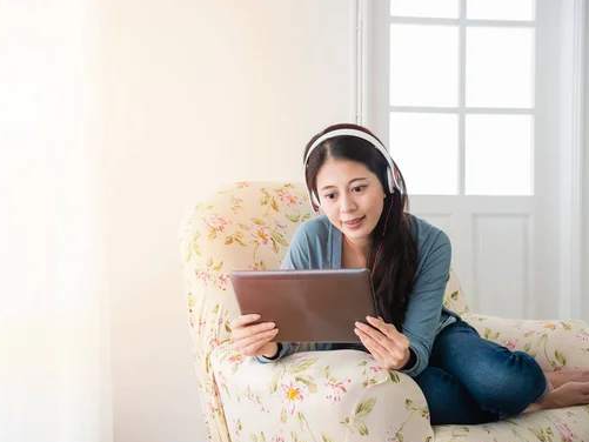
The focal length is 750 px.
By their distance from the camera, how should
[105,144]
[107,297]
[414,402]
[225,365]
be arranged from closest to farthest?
[414,402], [225,365], [107,297], [105,144]

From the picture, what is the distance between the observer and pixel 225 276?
177 cm

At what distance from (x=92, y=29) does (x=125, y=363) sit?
3.69 ft

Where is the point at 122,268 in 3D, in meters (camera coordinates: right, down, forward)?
(-0.59, 0.16, 2.56)

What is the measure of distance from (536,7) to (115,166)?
171 centimetres

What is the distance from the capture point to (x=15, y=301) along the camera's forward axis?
1.38 meters

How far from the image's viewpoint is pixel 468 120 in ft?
9.41

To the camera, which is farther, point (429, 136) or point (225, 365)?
point (429, 136)

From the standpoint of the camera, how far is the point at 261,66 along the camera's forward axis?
8.64ft

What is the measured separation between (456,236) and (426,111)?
1.60 feet

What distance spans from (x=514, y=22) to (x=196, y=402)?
1851 mm

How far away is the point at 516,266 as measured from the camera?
112 inches

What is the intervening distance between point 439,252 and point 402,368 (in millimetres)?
327

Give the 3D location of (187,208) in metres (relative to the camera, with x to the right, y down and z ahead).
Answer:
(-0.37, -0.04, 2.59)

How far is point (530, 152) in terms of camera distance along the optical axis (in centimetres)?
290

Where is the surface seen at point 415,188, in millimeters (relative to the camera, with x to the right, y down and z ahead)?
(460, -123, 2838)

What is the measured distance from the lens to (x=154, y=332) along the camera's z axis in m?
2.58

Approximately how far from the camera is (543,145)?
9.49 ft

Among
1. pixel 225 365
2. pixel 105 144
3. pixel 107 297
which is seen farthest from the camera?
pixel 105 144

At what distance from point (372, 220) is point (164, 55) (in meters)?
1.30

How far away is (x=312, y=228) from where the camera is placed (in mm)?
1689

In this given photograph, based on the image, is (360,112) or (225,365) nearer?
(225,365)

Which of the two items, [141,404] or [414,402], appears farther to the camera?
[141,404]
